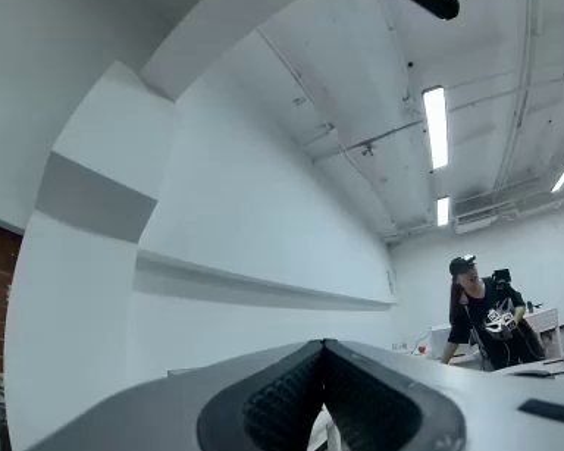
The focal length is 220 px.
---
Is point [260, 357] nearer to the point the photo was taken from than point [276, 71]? Yes.
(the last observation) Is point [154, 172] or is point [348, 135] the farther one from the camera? Point [348, 135].
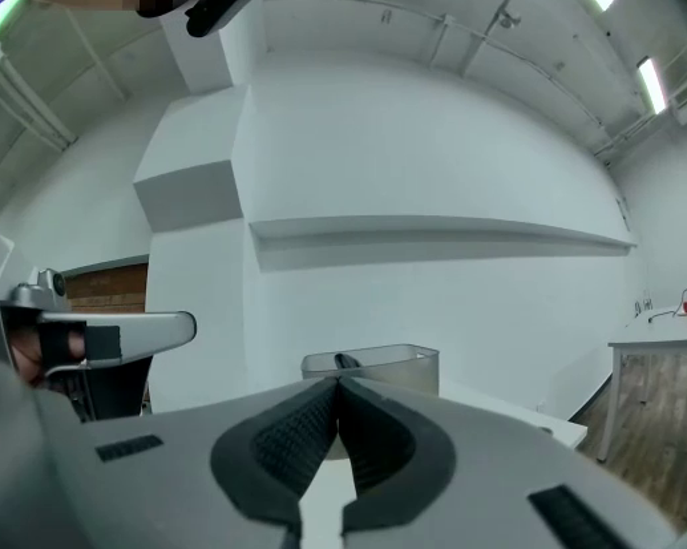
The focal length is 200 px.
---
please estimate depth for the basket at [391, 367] 43 centimetres.
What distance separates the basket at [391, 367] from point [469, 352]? 61 centimetres.
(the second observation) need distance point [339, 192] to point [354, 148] 25 centimetres.
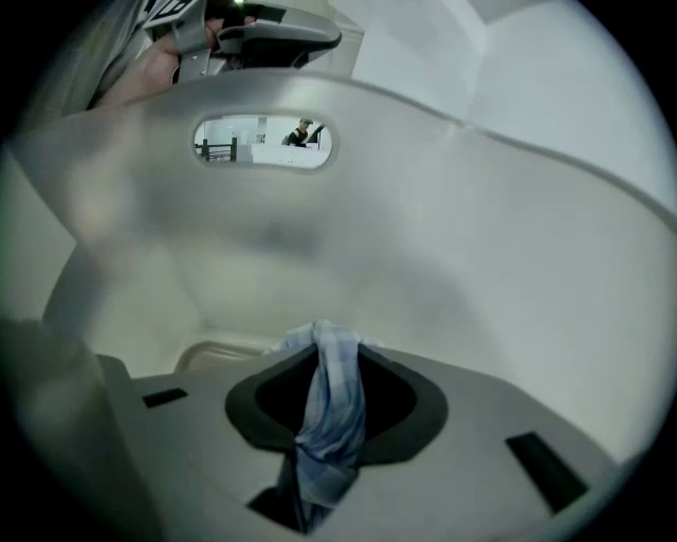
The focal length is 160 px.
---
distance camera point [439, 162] 21 centimetres.
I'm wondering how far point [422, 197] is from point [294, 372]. 29 centimetres.
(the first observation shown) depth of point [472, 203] 338 centimetres.
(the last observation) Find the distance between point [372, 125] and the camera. 19 centimetres.
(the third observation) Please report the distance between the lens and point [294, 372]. 8 centimetres.
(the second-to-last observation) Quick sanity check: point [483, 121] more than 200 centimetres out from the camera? No.
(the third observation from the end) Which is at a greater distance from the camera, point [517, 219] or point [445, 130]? Point [517, 219].
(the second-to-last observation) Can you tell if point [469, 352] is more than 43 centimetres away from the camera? Yes.
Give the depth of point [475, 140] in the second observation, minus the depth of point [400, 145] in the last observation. 72 centimetres.
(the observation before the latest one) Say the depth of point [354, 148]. 79 centimetres.
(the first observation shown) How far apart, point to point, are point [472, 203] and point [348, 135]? 324 centimetres.
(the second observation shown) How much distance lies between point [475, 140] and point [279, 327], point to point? 143 centimetres.
